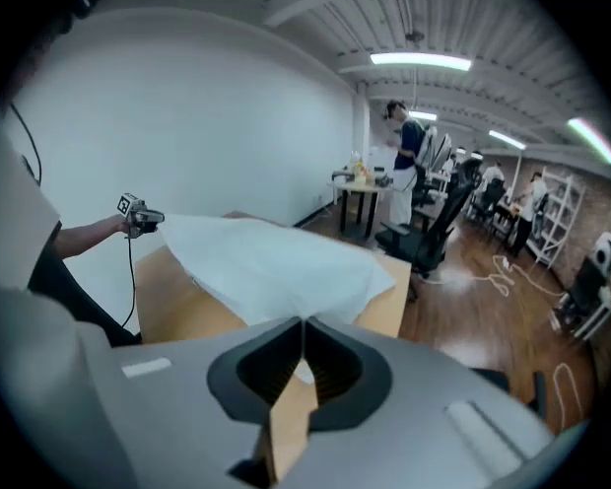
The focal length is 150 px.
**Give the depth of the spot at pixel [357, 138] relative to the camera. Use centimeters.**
337.2

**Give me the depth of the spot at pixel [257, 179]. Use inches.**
62.6

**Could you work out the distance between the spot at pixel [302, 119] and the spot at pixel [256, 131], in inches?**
34.5

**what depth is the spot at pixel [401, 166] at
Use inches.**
54.1

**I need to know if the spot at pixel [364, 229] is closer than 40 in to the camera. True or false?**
false

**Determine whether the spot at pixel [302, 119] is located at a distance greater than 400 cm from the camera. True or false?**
false

